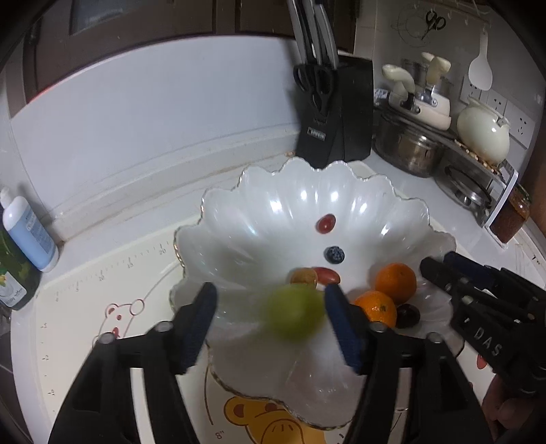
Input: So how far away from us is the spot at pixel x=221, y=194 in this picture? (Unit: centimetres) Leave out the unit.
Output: 21.9
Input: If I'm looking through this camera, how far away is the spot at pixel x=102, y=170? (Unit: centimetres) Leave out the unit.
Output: 24.5
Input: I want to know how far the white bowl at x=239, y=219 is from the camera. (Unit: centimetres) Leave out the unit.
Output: 23.5
